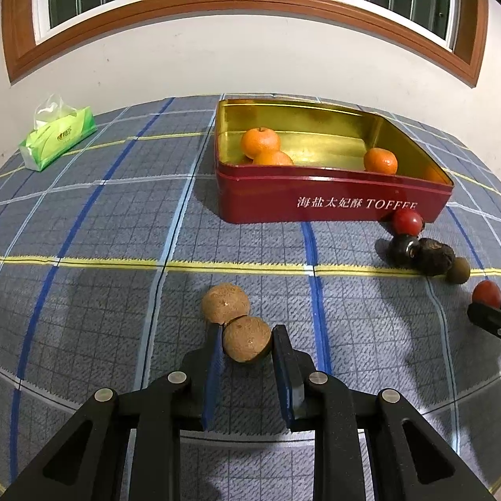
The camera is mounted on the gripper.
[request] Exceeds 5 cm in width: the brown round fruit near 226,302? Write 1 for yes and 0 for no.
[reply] 0
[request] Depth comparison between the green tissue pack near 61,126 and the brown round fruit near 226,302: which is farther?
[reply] The green tissue pack is the farther one.
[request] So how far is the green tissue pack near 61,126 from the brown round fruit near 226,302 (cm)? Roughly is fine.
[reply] It's about 41 cm.
